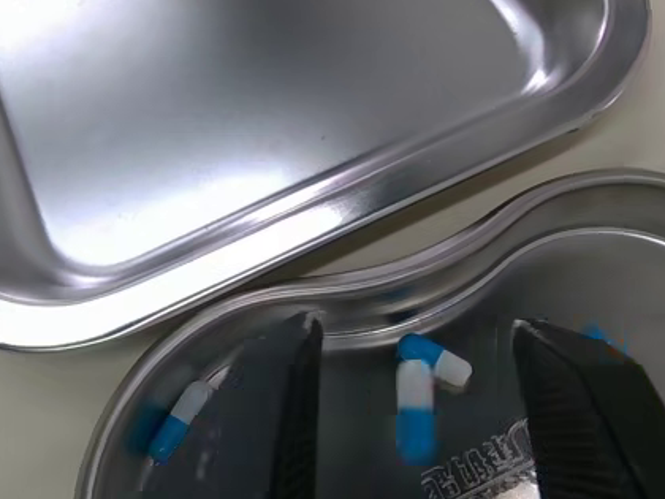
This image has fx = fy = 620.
Distance of point (526, 376) from the lens, in cm? Leave out the unit. 10
Which of point (239, 325) and point (32, 144) is the camera farther from? point (32, 144)
What distance is there between point (645, 303) and point (239, 325), in cm? Leave out the unit. 10
Which is the closer of the two, point (645, 303) or point (393, 103)? point (645, 303)
